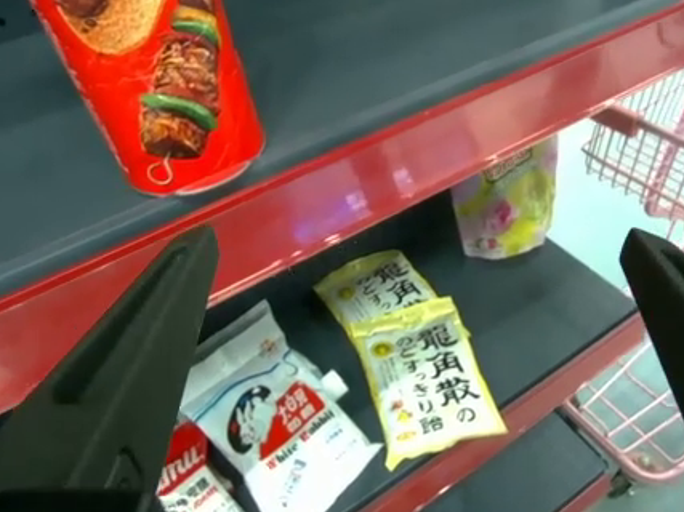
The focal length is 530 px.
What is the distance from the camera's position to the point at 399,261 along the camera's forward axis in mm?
734

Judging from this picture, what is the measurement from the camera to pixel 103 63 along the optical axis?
7.77 inches

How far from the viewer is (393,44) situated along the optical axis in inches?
12.64

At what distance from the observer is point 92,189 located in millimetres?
258

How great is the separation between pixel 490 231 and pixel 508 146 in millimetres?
440

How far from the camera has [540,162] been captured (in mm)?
700

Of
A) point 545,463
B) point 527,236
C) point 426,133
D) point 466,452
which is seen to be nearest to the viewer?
point 426,133

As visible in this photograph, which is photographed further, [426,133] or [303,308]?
[303,308]

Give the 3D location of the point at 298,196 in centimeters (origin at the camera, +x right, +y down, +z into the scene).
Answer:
(-1.9, -2.7, 24.6)

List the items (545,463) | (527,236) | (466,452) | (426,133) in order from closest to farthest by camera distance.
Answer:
(426,133) < (466,452) < (527,236) < (545,463)

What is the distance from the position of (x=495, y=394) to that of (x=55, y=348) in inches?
19.22

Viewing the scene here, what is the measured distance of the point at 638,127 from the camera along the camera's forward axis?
58.9cm

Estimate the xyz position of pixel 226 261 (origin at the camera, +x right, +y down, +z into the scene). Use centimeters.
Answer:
(-5.0, 0.3, 23.9)

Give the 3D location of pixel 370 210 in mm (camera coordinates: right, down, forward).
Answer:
(15, -22, 262)

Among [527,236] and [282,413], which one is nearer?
[282,413]

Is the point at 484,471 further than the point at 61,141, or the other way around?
the point at 484,471

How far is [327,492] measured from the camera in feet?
1.758

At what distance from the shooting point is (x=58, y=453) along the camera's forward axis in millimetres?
74

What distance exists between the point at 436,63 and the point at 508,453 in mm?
818

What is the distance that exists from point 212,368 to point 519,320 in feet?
1.247

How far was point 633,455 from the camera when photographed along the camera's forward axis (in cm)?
88.7

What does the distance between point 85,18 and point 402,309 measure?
1.757 ft

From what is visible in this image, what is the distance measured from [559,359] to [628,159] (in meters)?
0.260
